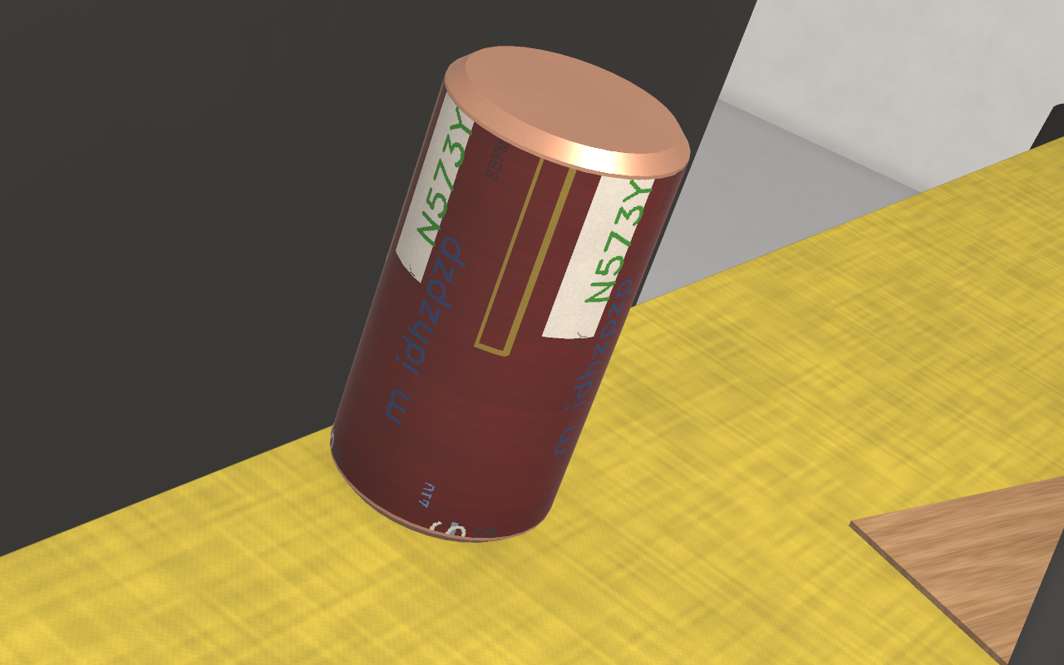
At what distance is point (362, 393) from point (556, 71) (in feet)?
0.328

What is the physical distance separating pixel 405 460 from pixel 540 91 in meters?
0.103

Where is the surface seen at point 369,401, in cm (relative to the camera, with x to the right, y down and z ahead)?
(-4.3, 1.9, 48.9)

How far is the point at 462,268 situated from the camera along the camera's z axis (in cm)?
45.8

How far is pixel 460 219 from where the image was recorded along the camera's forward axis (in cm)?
45.5

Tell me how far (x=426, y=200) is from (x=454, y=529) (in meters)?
0.091

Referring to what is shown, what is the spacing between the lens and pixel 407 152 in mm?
916

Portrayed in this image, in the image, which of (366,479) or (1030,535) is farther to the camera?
(1030,535)

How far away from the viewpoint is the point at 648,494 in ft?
1.810

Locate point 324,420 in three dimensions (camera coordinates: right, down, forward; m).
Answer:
(-0.112, 0.048, 0.993)

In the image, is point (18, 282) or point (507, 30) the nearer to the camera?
point (18, 282)

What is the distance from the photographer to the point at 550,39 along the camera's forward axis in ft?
3.173

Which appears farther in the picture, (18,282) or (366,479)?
(18,282)

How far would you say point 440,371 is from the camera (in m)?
0.471

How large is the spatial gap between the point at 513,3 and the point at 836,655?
491 millimetres

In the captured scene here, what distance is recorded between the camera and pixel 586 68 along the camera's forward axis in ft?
1.602

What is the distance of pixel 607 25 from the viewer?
3.304 ft

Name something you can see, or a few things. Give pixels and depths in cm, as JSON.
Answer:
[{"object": "can", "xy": [504, 291], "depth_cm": 45.7}]
